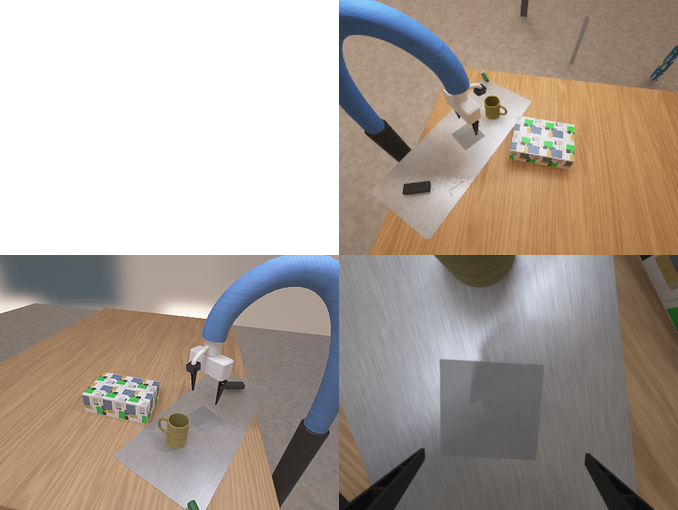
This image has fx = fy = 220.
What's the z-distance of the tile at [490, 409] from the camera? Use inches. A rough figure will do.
9
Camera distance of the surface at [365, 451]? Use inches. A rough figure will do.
9
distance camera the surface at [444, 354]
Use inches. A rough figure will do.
9
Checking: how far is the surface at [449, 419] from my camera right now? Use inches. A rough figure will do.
9
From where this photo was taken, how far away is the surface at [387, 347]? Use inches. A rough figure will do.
9
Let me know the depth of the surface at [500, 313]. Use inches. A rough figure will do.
8
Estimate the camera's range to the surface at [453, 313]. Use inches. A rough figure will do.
8
